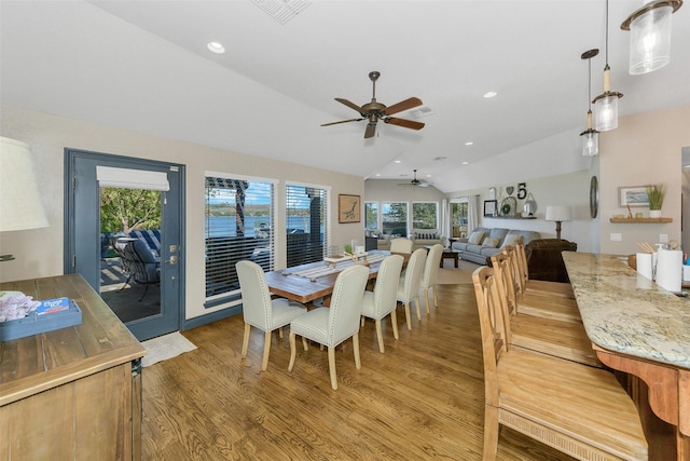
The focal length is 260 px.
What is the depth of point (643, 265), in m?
1.674
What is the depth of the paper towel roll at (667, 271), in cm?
140.2
